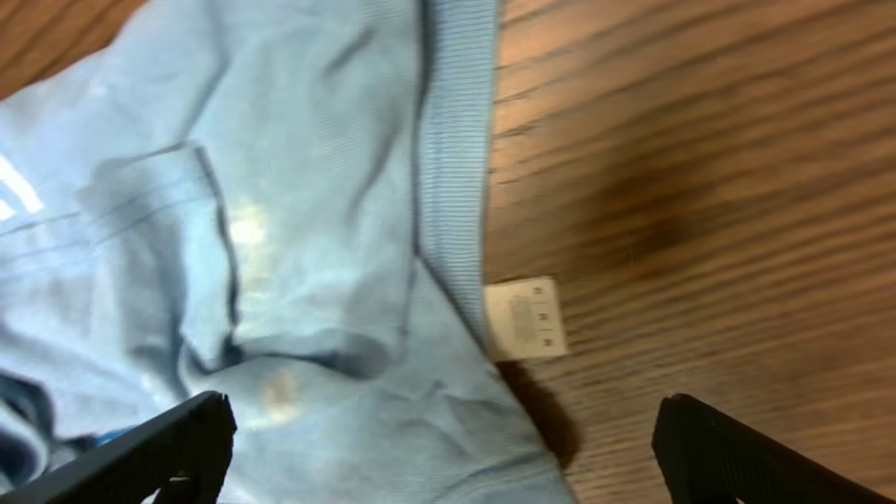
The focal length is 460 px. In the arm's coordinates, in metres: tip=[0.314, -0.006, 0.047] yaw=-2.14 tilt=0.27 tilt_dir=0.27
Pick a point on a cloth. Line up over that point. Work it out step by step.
Cloth: at (244, 160)
Going straight down, the gripper lands at: (478, 319)
Offset right in the image ≈ -0.069 m
Offset up in the image ≈ 0.050 m
Image right, in the arm's axes = (cos(yaw), sin(yaw)) = (cos(-2.14), sin(-2.14)) = (-0.539, -0.842)
Image up, in the arm's axes = (-sin(yaw), cos(yaw)) = (0.842, -0.539)
Move = offset right × image right + offset up × image up = -0.069 × (-0.539, -0.842) + 0.050 × (0.842, -0.539) = (0.079, 0.031) m
Goal = tip + move = (0.314, -0.006) + (0.079, 0.031) = (0.393, 0.025) m
Length of the move = √(0.079² + 0.031²) = 0.085 m
Lined up before the move (within 0.02 m)? 0.085 ≥ 0.02, so no
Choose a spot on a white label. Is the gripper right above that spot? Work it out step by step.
White label: at (521, 301)
Going straight down, the gripper lands at: (478, 319)
Offset right in the image ≈ 0.013 m
Offset up in the image ≈ 0.006 m
Image right, in the arm's axes = (cos(yaw), sin(yaw)) = (cos(-2.14), sin(-2.14)) = (-0.539, -0.842)
Image up, in the arm's axes = (-sin(yaw), cos(yaw)) = (0.842, -0.539)
Move = offset right × image right + offset up × image up = 0.013 × (-0.539, -0.842) + 0.006 × (0.842, -0.539) = (-0.002, -0.014) m
Goal = tip + move = (0.314, -0.006) + (-0.002, -0.014) = (0.312, -0.020) m
Length of the move = √((-0.002)² + (-0.014)²) = 0.014 m
Lined up (within 0.02 m)? 0.014 < 0.02, so yes
